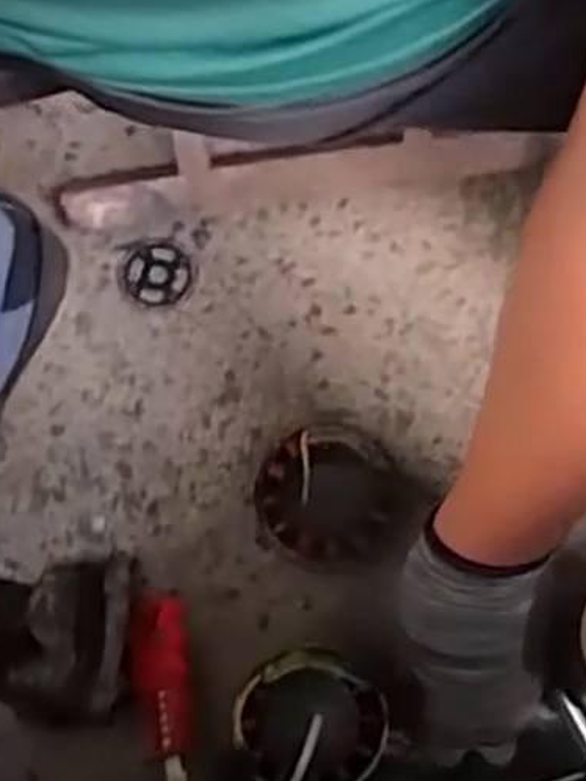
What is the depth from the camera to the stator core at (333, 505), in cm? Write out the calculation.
Edge pixels: (326, 422), (326, 571)
Real size across the line of sight ~ 9.0 cm
Size in pixels = 571 - 422 = 149 px
Focal length ~ 1080 px
Depth = focal length * real size / size in pixels = 1080 * 9.0 / 149 = 65.2 cm
